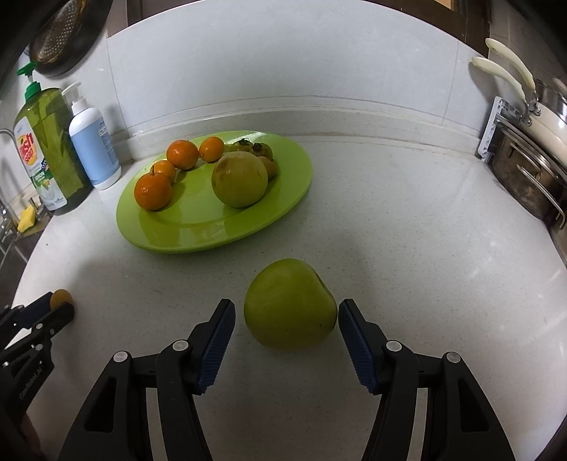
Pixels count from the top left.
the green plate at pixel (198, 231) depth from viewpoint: 16.9 centimetres
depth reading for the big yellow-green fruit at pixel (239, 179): 16.3 centimetres
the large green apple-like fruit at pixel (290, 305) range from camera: 9.2 centimetres
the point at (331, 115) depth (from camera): 29.1 centimetres
